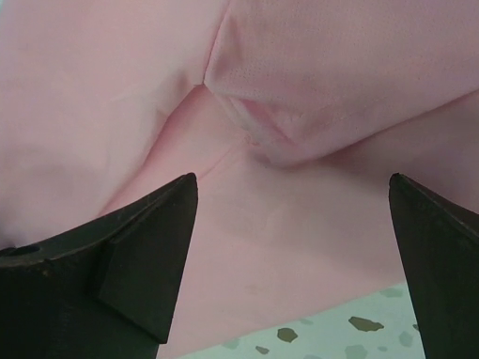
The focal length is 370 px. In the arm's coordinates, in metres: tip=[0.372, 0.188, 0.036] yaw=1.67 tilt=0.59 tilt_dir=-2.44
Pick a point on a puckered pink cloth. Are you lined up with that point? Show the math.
Puckered pink cloth: at (295, 55)
Going straight down, the gripper lands at: (308, 162)
Error right in the picture ≈ -0.006 m
Error up in the picture ≈ 0.047 m
Picture right, in the arm's axes = (cos(yaw), sin(yaw)) = (cos(1.67), sin(1.67)) = (-0.099, 0.995)
Picture up, in the arm's axes = (-sin(yaw), cos(yaw)) = (-0.995, -0.099)
Move = error right × picture right + error up × picture up = -0.006 × (-0.099, 0.995) + 0.047 × (-0.995, -0.099) = (-0.046, -0.011) m
Goal = tip + move = (0.372, 0.188) + (-0.046, -0.011) = (0.326, 0.177) m
Length of the move = √((-0.046)² + (-0.011)²) = 0.047 m
Lined up (within 0.02 m)? 0.047 ≥ 0.02, so no
